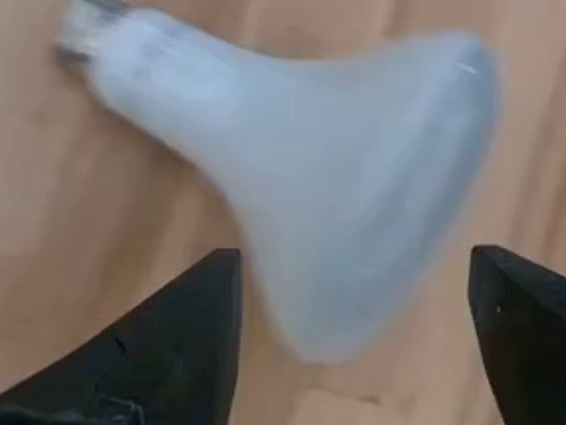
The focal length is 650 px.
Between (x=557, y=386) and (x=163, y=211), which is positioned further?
(x=163, y=211)

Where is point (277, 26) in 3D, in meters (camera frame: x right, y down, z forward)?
(-0.002, -0.062, 0.211)

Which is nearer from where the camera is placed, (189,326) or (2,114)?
(189,326)

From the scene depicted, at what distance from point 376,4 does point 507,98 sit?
0.06 metres

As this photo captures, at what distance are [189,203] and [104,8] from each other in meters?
0.07

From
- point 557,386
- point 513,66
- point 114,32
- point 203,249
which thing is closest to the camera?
point 557,386

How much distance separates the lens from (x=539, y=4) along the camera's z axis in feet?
0.76

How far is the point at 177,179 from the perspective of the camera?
8.04 inches

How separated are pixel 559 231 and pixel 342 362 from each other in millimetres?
94

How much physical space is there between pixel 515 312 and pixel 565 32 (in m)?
0.19

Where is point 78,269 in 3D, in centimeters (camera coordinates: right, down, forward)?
(-6.2, 1.7, 19.8)

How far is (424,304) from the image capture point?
223 millimetres

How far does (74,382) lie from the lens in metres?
0.06

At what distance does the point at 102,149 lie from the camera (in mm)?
199

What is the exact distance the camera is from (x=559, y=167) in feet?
0.77

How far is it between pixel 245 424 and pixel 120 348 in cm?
15.0

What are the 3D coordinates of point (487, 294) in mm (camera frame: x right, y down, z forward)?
(30, 12, 95)

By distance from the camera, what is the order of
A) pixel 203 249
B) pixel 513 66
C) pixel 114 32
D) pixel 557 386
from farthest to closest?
pixel 513 66 > pixel 203 249 > pixel 114 32 > pixel 557 386

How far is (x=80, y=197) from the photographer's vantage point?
0.649ft

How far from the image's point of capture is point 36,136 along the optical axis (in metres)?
0.20

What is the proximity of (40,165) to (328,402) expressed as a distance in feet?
0.39

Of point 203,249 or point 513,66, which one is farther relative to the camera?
point 513,66

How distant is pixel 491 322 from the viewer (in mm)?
94
